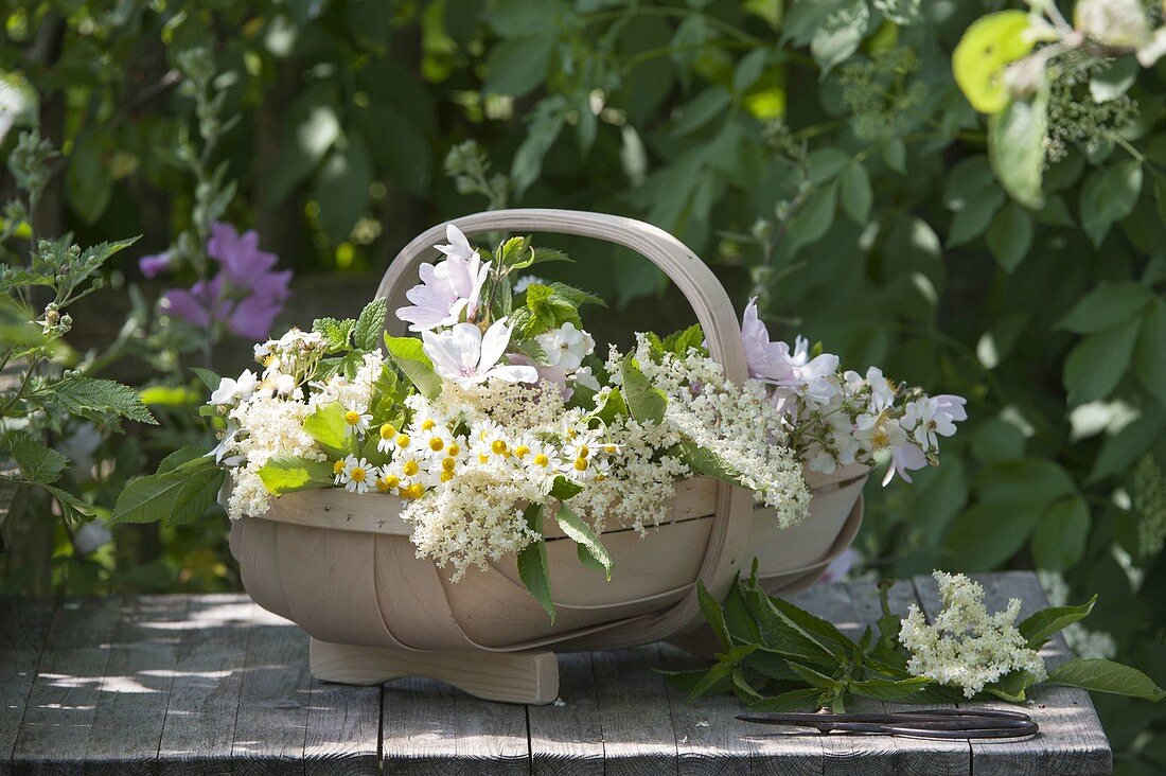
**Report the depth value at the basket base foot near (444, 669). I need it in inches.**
About 47.0 inches

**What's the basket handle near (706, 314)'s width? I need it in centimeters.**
About 23.4 centimeters

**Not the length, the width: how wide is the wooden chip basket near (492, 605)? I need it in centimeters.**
About 28.2 centimeters

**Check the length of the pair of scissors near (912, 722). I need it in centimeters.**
About 17.2 centimeters

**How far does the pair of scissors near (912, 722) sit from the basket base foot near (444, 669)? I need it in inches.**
About 11.0 inches

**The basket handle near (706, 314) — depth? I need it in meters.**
About 1.149 meters

